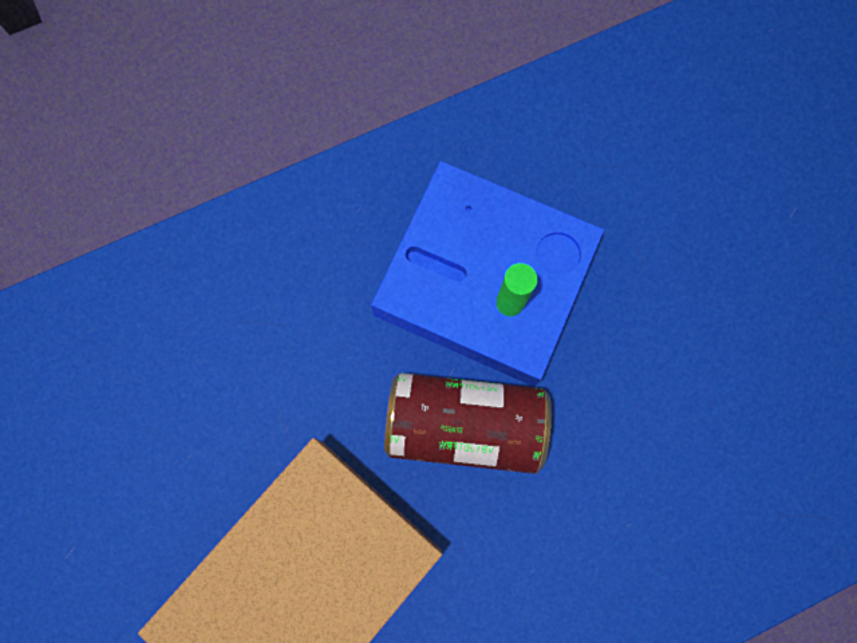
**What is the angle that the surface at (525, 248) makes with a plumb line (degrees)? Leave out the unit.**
90

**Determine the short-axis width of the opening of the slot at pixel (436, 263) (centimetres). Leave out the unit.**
1.4

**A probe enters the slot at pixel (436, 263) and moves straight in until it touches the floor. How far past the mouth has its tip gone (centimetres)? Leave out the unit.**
1.5

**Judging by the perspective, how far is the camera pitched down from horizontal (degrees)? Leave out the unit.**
77

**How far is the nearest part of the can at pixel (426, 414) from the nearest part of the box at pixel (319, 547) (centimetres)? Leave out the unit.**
2.7

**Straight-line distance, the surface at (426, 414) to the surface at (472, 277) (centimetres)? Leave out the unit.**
12.1

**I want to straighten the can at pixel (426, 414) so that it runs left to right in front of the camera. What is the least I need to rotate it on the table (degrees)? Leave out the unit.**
6

